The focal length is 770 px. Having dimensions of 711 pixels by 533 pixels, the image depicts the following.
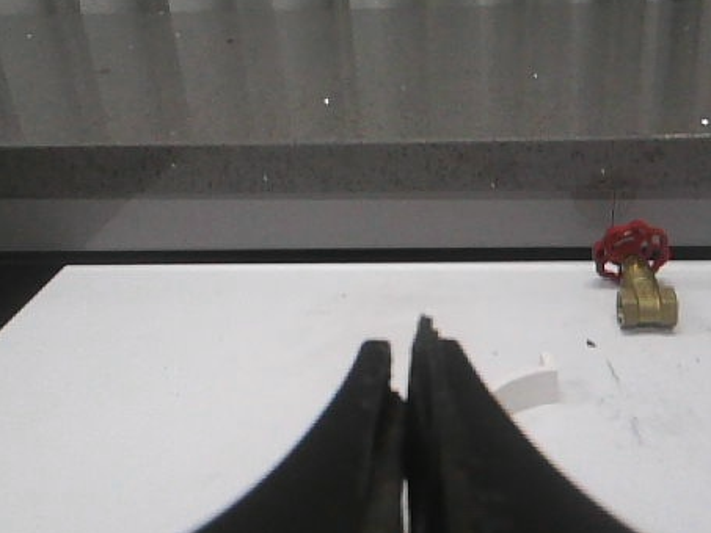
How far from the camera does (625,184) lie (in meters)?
0.540

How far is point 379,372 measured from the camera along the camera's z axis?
11.3 cm

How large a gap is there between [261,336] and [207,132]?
0.179 meters

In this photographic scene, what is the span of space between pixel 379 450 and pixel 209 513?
30.1 centimetres

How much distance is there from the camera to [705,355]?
0.449 meters

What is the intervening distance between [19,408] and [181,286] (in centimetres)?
15.0

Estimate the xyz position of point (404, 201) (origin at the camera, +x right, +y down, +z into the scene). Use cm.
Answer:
(3.6, -4.9, 57.3)

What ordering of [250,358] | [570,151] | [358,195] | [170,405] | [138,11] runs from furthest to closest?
[138,11] → [358,195] → [570,151] → [250,358] → [170,405]

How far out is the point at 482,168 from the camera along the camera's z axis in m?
0.549

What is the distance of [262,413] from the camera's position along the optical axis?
436 mm

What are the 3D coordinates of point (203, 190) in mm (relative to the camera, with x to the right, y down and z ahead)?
(-114, -58, 588)

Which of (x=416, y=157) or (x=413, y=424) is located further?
(x=416, y=157)

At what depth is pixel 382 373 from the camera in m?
0.113

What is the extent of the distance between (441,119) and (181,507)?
0.342 m

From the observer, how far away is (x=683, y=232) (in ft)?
1.826

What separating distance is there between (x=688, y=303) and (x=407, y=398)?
1.419 feet

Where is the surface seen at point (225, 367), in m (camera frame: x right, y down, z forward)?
(-0.078, 0.061, 0.478)

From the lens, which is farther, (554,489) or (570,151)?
(570,151)

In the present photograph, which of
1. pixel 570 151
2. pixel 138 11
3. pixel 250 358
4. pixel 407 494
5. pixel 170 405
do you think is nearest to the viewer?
pixel 407 494

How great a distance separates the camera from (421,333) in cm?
12.6

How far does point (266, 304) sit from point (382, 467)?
458 mm

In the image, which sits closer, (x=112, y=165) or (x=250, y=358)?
(x=250, y=358)

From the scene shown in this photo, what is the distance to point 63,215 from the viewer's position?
0.615m
